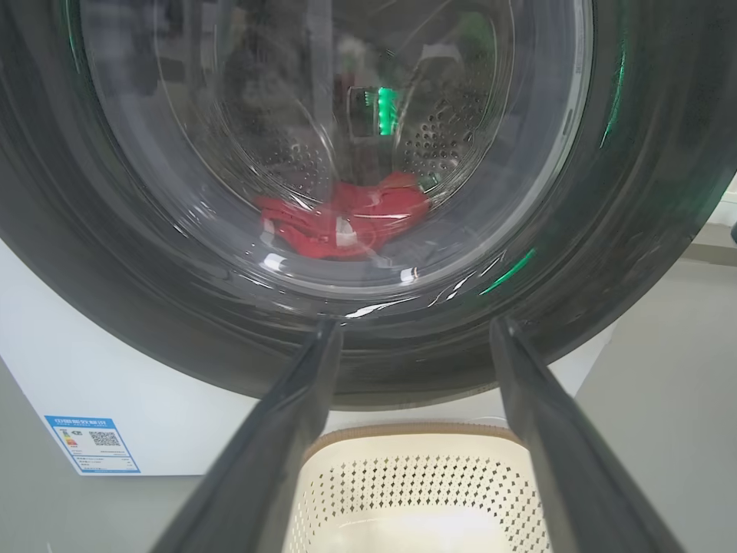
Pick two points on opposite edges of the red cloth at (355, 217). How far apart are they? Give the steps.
Real span ≈ 14.6 cm
Endpoints: (276, 232), (428, 204)
Span in pixels = √((428 - 276)² + (232 - 204)²) = 155 px
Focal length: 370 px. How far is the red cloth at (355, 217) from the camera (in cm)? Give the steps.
Distance from the camera = focal length × real span / span in pixels = 370 × 14.6 / 155 = 34.9 cm
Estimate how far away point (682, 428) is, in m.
0.69
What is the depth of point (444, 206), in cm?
35.8
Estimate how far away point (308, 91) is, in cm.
30.5
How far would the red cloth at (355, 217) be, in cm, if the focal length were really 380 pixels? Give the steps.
Distance from the camera = focal length × real span / span in pixels = 380 × 14.6 / 155 = 35.8 cm
